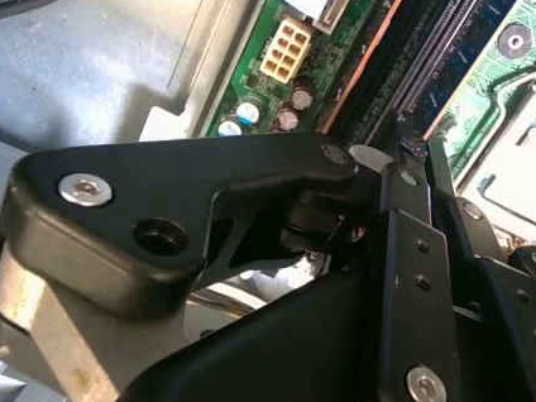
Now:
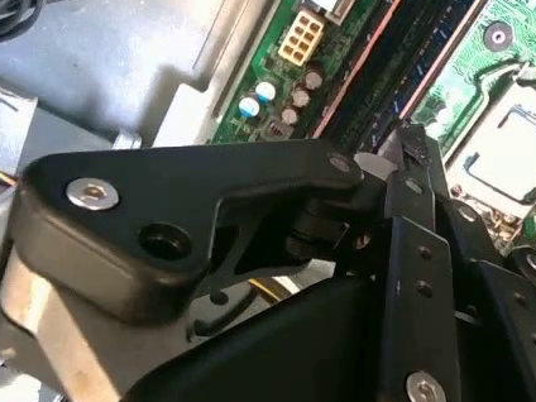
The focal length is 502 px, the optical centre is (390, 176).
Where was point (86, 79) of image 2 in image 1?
[48, 102]
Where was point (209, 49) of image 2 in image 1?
[184, 66]
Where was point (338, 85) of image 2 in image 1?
[330, 104]
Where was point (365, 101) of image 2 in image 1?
[364, 120]
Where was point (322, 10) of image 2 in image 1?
[309, 18]
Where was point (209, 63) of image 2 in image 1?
[184, 81]
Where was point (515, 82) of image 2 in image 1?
[535, 93]
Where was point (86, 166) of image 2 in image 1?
on the gripper
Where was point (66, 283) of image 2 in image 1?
on the gripper
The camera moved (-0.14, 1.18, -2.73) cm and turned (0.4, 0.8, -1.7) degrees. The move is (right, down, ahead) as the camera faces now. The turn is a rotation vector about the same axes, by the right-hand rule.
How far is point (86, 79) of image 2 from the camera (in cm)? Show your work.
In image 1: (48, 102)
Lens distortion: small
With the camera's turn undone = (48, 102) rotated by (-0.4, -0.8, 1.7) degrees = (40, 95)
Disparity in x = 40 − 86 = -46 px
Pixels from centre = 40 − 390 = -350 px
Depth = (focal length × move right − pixels from centre × move ahead) ÷ disparity = (502 × (-0.14) − (-350) × (-2.73)) ÷ (-46) = (-70.28 − 955.5) ÷ (-46) = -1025.78 ÷ (-46) = 22.3 cm
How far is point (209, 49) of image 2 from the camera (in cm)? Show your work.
In image 1: (184, 66)
Lens distortion: small
With the camera's turn undone = (184, 66) rotated by (-0.4, -0.8, 1.7) degrees = (179, 63)
Disparity in x = 179 − 209 = -30 px
Pixels from centre = 179 − 390 = -211 px
Depth = (focal length × move right − pixels from centre × move ahead) ÷ disparity = (502 × (-0.14) − (-211) × (-2.73)) ÷ (-30) = (-70.28 − 576.03) ÷ (-30) = -646.31 ÷ (-30) = 21.5 cm
